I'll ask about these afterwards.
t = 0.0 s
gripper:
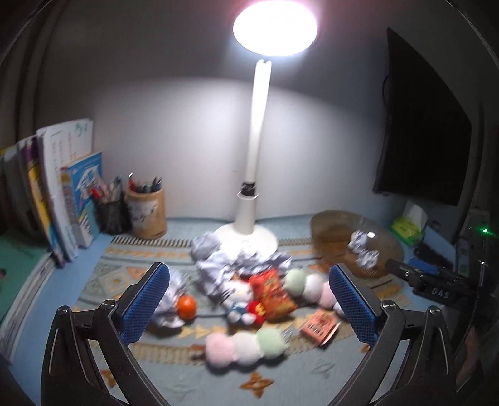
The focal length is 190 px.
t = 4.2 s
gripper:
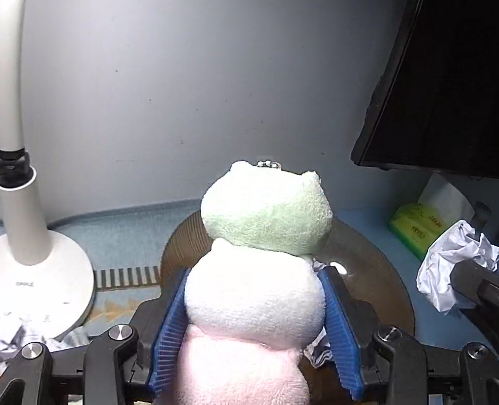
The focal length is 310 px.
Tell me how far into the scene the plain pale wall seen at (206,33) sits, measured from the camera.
Estimated at 11.4 inches.
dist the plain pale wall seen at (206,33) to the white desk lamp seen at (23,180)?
Straight line: 9.3 inches.
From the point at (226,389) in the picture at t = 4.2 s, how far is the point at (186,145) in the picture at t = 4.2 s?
Close to 12.5 inches.
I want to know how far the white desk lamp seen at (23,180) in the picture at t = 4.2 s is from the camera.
That's 9.1 inches.
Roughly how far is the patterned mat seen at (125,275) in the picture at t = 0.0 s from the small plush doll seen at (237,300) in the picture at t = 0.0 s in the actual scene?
It's about 9.2 inches.
